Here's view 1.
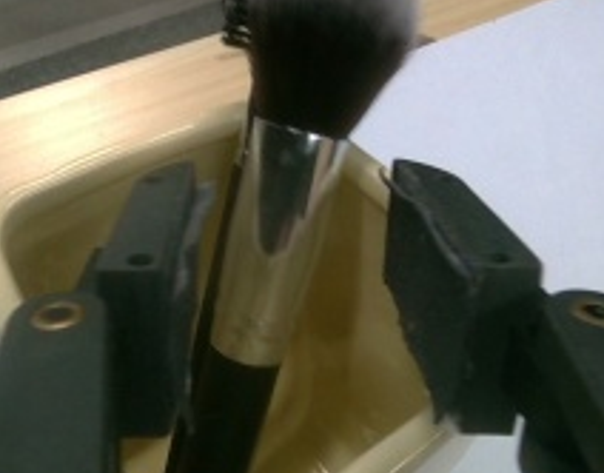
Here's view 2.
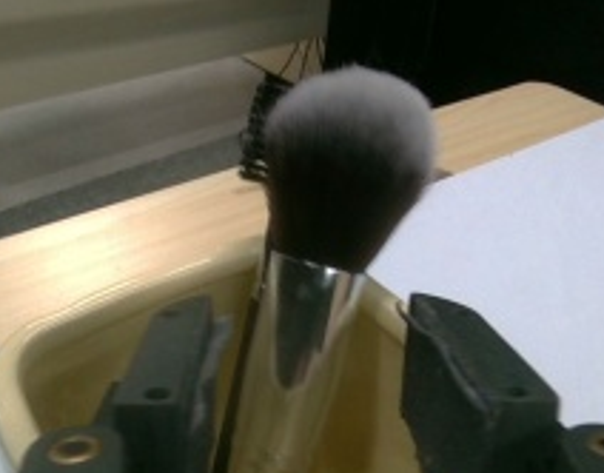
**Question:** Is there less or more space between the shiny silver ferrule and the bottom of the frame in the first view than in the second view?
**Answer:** more

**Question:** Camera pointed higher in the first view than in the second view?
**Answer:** no

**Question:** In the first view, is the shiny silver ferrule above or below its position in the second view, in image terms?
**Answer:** above

